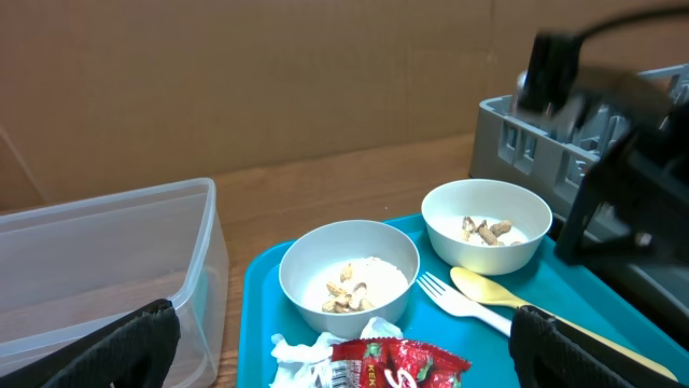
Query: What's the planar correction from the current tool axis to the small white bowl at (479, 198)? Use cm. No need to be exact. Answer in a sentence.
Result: To line the gripper up with the small white bowl at (479, 198) in its own frame, it should move 15 cm right and 11 cm down.
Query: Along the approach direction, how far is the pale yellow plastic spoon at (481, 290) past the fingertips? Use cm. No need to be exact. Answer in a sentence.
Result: The gripper's remaining advance to be level with the pale yellow plastic spoon at (481, 290) is 17 cm.
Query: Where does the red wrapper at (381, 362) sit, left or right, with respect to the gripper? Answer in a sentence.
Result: Compared with the jaws, the red wrapper at (381, 362) is off to the right.
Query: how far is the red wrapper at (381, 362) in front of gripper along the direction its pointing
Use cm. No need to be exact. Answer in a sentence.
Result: Moving straight along its axis, the tool tip reaches the level of the red wrapper at (381, 362) after 6 cm.
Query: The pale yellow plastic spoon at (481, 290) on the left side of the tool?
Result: no
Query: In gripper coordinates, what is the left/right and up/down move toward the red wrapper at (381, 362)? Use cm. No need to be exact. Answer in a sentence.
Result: Aligning the claw with the red wrapper at (381, 362) in the end effector's frame takes 2 cm right and 10 cm down.
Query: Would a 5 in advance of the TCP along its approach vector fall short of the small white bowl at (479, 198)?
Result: yes
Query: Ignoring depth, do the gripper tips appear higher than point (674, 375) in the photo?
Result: Yes.
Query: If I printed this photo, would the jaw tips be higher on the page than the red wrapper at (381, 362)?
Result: Yes.
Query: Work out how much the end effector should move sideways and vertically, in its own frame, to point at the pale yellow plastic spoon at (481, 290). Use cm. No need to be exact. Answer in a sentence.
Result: To center the pale yellow plastic spoon at (481, 290) on the tool axis, the gripper moves 12 cm right and 14 cm down.
